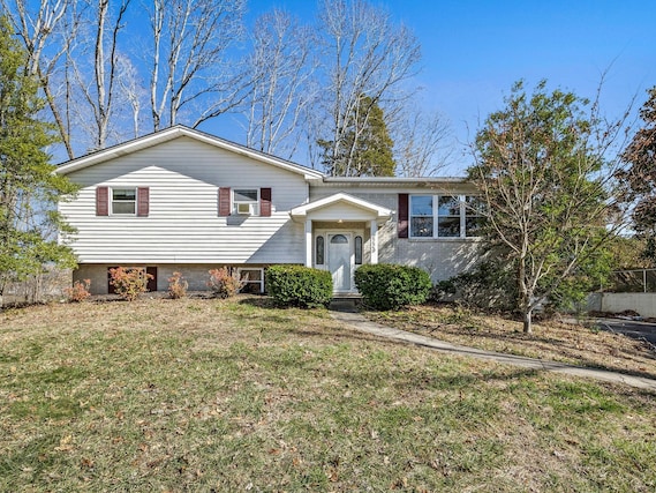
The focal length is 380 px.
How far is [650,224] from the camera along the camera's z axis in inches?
485

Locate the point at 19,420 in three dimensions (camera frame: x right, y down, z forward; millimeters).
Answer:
(-3152, 1775, 3929)

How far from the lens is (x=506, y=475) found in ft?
10.5

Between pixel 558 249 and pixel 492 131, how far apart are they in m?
3.34

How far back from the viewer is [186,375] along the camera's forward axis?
5.08 m

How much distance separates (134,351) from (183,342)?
2.57 ft

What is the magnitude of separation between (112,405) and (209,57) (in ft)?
72.6

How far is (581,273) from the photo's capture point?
1024cm

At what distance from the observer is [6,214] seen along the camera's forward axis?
9.84 metres

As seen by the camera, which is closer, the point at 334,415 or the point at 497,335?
the point at 334,415

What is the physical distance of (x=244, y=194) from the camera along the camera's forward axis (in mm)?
13380

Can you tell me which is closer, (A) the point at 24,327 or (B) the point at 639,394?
(B) the point at 639,394

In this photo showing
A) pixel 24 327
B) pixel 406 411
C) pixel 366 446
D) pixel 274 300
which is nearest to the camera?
pixel 366 446

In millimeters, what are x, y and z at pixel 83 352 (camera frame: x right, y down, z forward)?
(-3904, 1693, 6147)

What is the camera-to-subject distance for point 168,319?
864cm

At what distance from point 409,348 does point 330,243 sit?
7302mm

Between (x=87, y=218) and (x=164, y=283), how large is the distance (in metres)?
3.31

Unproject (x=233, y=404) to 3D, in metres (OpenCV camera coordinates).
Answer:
(-1.05, 1.76, 4.28)

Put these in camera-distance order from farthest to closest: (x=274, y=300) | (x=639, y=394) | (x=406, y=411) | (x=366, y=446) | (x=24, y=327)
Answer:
(x=274, y=300)
(x=24, y=327)
(x=639, y=394)
(x=406, y=411)
(x=366, y=446)

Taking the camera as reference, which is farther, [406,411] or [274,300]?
[274,300]

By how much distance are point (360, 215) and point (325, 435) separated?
29.5 ft

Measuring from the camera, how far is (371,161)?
87.4 feet

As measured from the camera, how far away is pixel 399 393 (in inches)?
183
